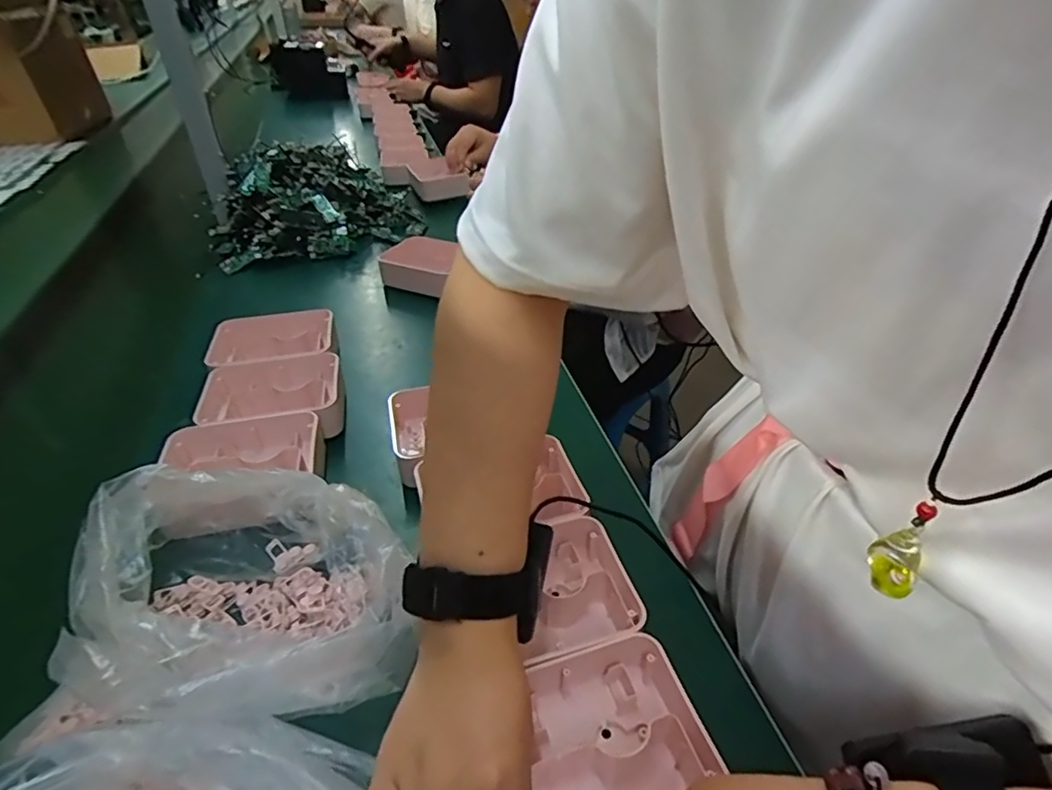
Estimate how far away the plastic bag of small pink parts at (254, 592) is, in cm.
37.4
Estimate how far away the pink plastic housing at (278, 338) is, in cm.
64.0
